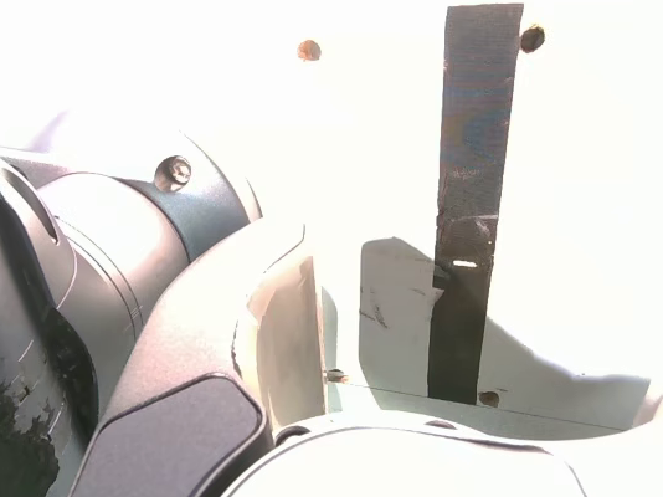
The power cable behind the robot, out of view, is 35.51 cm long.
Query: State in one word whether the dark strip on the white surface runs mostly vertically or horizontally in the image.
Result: Vertically
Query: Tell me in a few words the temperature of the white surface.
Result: Can't tell from the photo
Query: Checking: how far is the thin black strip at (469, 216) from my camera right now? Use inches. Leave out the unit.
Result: 6.5
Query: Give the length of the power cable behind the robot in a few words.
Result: 35.51 cm
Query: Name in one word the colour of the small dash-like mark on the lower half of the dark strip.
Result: White
